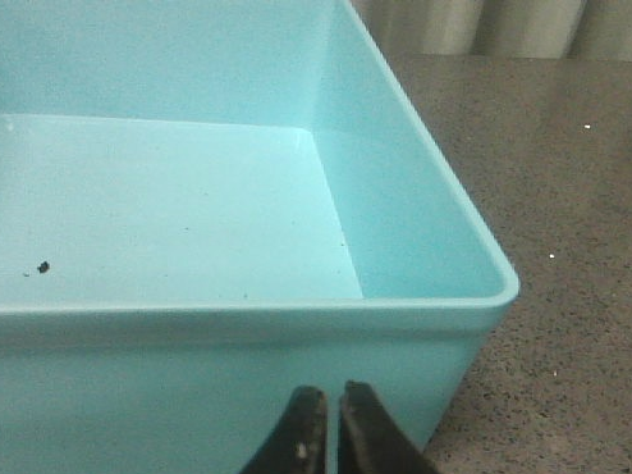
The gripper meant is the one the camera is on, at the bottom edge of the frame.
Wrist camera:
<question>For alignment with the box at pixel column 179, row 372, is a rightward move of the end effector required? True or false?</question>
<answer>False</answer>
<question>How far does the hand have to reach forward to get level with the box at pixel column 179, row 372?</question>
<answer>Roughly 2.5 in ahead of the tips.</answer>
